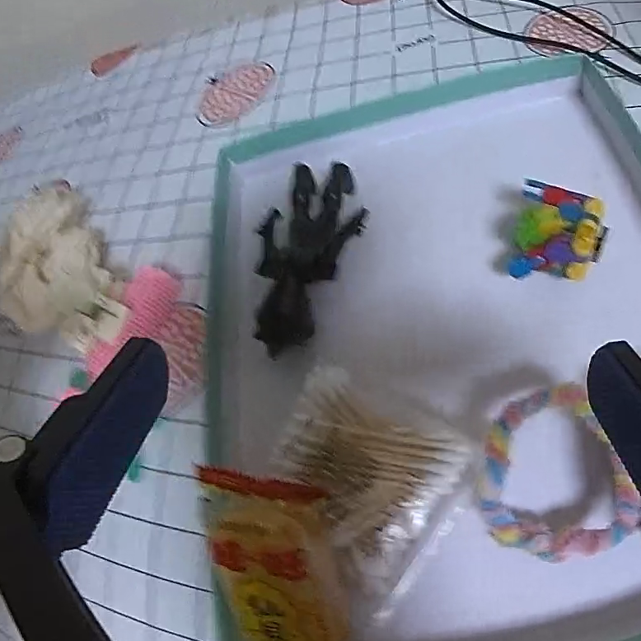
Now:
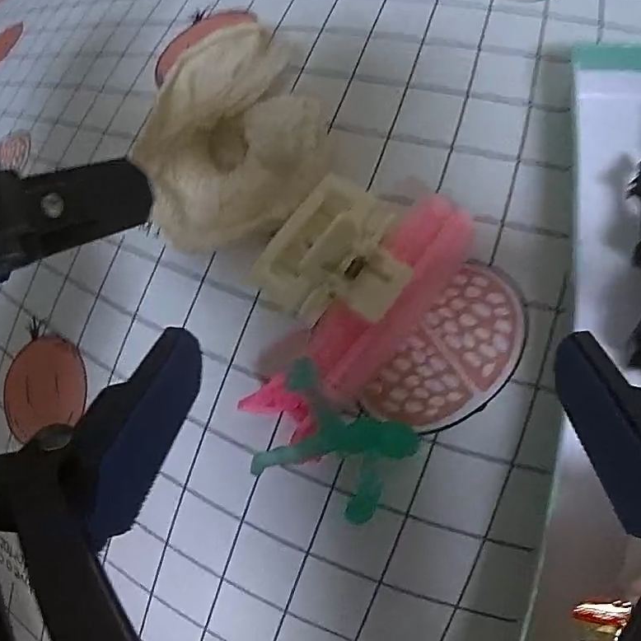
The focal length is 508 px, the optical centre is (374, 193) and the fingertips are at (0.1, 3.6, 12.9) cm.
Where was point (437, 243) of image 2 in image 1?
[147, 294]
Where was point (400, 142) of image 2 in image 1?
[143, 243]
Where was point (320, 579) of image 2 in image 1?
[124, 530]
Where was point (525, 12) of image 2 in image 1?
[223, 134]
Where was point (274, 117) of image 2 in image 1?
[66, 245]
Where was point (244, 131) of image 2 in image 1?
[53, 257]
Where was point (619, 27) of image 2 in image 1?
[287, 121]
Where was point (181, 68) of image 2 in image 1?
[14, 226]
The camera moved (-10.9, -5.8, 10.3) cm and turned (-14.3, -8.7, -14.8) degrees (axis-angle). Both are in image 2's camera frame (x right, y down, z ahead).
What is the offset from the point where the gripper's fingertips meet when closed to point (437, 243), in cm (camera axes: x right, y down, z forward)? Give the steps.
Match in image 1: (147, 294)
Lens distortion: too large to triangulate
Depth by eye: about 17.3 cm
Right of the camera = (x - centre x) * depth / focal length = (437 - 374) * 17.3 / 508 = 2.1 cm
Down from the camera = (y - centre y) * depth / focal length = (243 - 193) * 17.3 / 508 = 1.7 cm
From the fingertips = (right, down, depth) - fingertips = (2.1, 1.7, 17.3) - (0.1, 3.6, 12.9) = (2.0, -1.9, 4.4) cm
If I closed now, would that point be between the fingertips? no
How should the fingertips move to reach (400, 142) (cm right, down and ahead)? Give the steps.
Match in image 1: (143, 243)
Lens distortion: too large to triangulate
Depth by eye: about 22.3 cm
Right of the camera = (x - centre x) * depth / focal length = (400 - 374) * 22.3 / 508 = 1.1 cm
Down from the camera = (y - centre y) * depth / focal length = (142 - 193) * 22.3 / 508 = -2.2 cm
From the fingertips = (right, down, depth) - fingertips = (1.1, -2.2, 22.3) - (0.1, 3.6, 12.9) = (1.0, -5.8, 9.4) cm
If I closed now, would that point be between the fingertips? no
